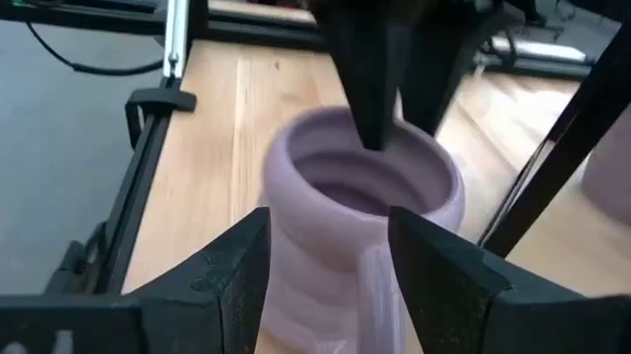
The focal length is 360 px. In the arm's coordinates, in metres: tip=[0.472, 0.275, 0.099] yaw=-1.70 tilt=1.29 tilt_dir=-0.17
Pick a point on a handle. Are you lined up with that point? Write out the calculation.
Handle: pixel (382, 305)
Spot straight below the gripper: (325, 249)
Offset right in the image: about 0.018 m
Offset up in the image: about -0.016 m
Image right, in the arm's axes = (cos(yaw), sin(yaw)) = (cos(-1.70), sin(-1.70)) = (-0.129, -0.992)
Image up, in the arm's axes = (-sin(yaw), cos(yaw)) = (0.992, -0.129)
Move = offset right * image right + offset up * image up = 0.018 * (-0.129, -0.992) + (-0.016) * (0.992, -0.129) = (-0.018, -0.016) m
New position = tip + move = (0.472, 0.275) + (-0.018, -0.016) = (0.454, 0.259) m
Length of the move = sqrt((-0.018)^2 + (-0.016)^2) = 0.024 m
Lined up (within 0.02 m)? 0.024 >= 0.02, so no
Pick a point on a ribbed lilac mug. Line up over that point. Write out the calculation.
Ribbed lilac mug: pixel (336, 183)
Spot straight below the gripper: (325, 249)
Offset right in the image: about 0.014 m
Offset up in the image: about 0.065 m
Image right, in the arm's axes = (cos(yaw), sin(yaw)) = (cos(-1.70), sin(-1.70)) = (-0.129, -0.992)
Image up, in the arm's axes = (-sin(yaw), cos(yaw)) = (0.992, -0.129)
Move = offset right * image right + offset up * image up = 0.014 * (-0.129, -0.992) + 0.065 * (0.992, -0.129) = (0.063, -0.022) m
New position = tip + move = (0.472, 0.275) + (0.063, -0.022) = (0.535, 0.253) m
Length of the move = sqrt(0.063^2 + (-0.022)^2) = 0.067 m
Lined up to begin with (within 0.02 m)? 0.067 >= 0.02, so no
